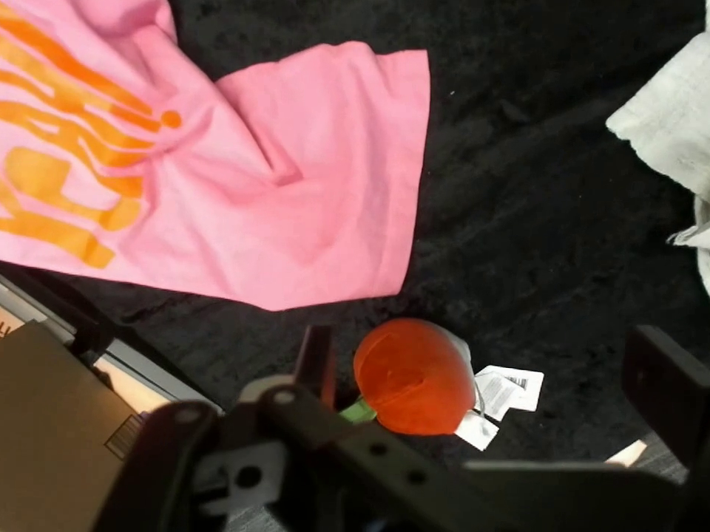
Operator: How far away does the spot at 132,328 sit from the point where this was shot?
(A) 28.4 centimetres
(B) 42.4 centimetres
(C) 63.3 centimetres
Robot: B
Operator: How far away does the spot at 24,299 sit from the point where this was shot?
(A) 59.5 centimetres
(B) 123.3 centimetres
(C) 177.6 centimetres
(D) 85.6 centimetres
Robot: D
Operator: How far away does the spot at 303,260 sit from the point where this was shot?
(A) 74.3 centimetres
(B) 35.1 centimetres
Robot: B
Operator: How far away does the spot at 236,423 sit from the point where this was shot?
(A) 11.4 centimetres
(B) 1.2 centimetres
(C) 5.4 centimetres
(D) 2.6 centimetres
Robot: A
